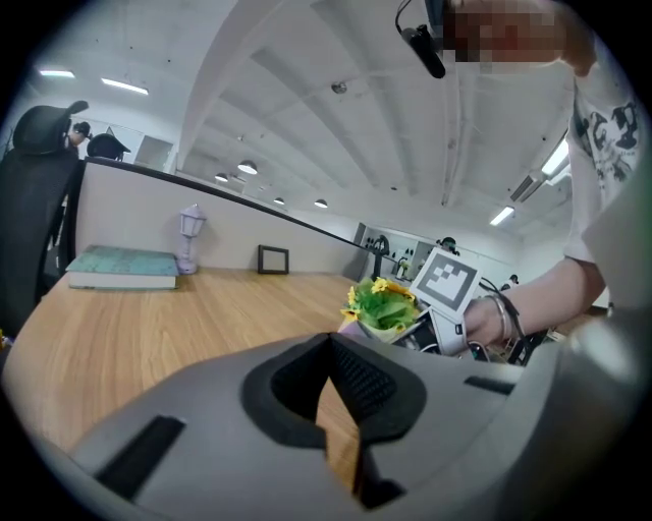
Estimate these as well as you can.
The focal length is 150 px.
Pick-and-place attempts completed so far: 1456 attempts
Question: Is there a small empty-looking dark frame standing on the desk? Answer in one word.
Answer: Yes

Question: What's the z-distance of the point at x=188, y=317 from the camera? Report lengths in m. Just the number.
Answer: 0.203

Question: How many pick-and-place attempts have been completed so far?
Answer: So far, 1456 attempts have been completed.

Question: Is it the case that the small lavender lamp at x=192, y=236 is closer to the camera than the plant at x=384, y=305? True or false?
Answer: False.

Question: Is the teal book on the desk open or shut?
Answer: The teal book is shut.

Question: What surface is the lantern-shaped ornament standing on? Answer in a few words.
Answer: A light wooden desk

